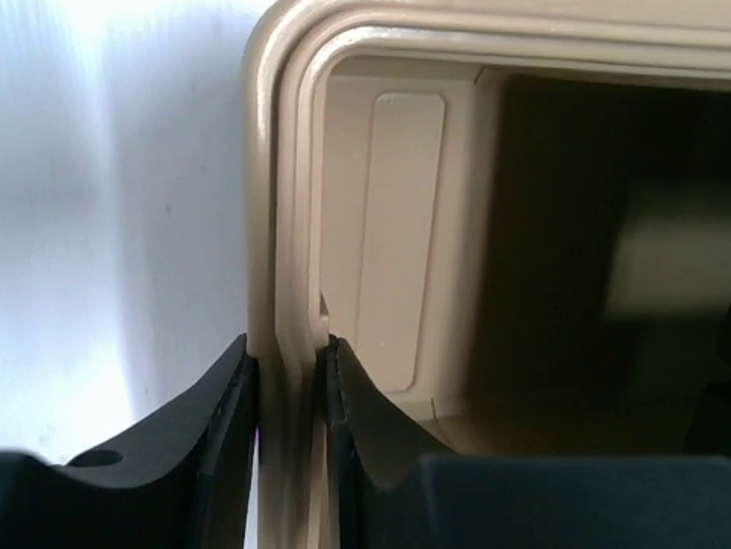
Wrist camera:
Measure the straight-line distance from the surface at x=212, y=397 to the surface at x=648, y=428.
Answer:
27.7 centimetres
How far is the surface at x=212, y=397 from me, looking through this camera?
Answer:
9.8 centimetres
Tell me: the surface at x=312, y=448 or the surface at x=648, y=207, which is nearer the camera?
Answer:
the surface at x=312, y=448
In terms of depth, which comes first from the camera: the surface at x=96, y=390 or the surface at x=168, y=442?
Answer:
the surface at x=168, y=442
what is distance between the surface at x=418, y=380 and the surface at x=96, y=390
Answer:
17.7 centimetres
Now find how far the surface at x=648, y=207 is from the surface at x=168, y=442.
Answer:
30.0 centimetres
